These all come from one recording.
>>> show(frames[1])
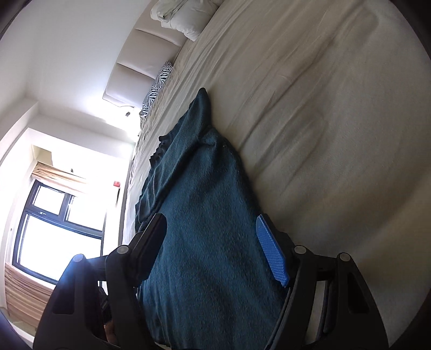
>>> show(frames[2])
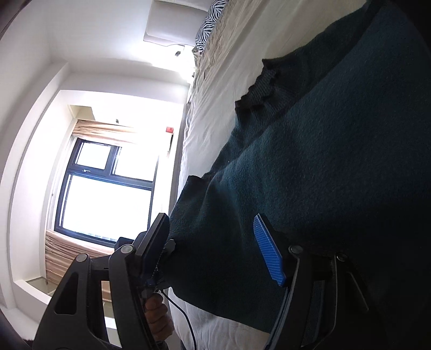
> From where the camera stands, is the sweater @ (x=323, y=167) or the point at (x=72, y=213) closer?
sweater @ (x=323, y=167)
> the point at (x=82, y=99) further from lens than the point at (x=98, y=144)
No
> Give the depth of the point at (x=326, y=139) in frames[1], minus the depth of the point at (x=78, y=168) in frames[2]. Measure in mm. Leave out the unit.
-1932
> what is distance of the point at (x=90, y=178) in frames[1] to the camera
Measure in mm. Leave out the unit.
2193
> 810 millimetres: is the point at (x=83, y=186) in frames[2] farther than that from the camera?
Yes
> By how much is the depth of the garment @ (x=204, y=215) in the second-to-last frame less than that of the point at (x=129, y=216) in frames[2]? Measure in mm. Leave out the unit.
1972
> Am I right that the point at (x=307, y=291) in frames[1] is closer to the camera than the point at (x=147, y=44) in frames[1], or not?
Yes
